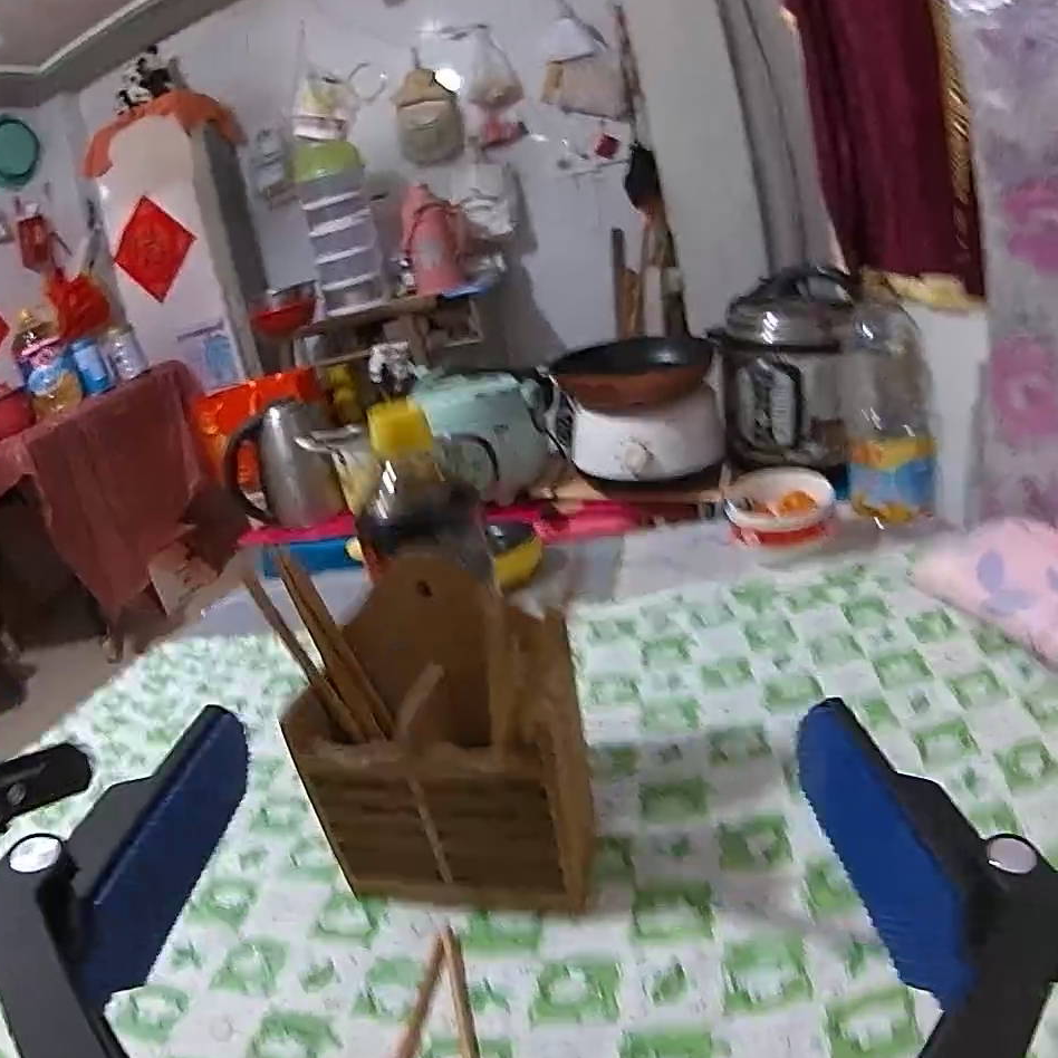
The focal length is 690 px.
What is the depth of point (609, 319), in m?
2.476
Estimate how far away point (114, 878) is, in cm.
6.5
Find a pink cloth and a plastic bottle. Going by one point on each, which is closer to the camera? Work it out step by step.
Pink cloth: pixel (1021, 575), depth: about 44.6 cm
Plastic bottle: pixel (420, 510), depth: about 36.8 cm
Compare the depths: 36.8 < 44.6
Closer to the camera: plastic bottle
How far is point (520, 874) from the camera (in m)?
0.329
